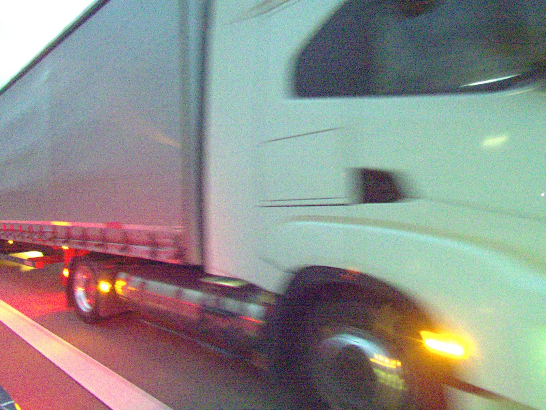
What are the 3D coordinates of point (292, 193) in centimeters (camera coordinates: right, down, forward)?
(13, -8, 237)

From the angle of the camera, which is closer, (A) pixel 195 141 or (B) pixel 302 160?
(B) pixel 302 160

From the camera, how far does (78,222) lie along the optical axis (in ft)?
14.2

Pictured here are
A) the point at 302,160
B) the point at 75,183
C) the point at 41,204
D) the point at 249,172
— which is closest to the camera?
the point at 302,160

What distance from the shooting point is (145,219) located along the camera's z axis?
11.1ft

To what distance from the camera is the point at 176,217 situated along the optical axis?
312cm

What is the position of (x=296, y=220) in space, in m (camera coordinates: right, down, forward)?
(0.16, 0.10, 2.36)

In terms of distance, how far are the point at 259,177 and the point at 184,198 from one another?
90 cm

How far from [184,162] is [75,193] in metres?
2.28

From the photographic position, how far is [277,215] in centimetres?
244

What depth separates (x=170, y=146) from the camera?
3.16 metres

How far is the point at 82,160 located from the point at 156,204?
5.83ft

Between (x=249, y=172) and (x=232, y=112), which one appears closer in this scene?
(x=232, y=112)

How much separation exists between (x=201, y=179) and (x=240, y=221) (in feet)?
1.79

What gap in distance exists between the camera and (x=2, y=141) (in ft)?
21.9

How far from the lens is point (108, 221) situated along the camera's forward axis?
386 centimetres

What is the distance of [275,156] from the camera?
2.47 metres

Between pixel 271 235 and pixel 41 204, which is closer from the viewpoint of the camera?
pixel 271 235

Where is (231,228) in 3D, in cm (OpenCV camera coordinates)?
(-33, 18, 273)

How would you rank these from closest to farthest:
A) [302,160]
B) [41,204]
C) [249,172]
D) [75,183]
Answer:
[302,160]
[249,172]
[75,183]
[41,204]

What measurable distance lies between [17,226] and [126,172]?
3.76 meters

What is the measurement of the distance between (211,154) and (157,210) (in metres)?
0.90

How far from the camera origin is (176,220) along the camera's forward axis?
310cm
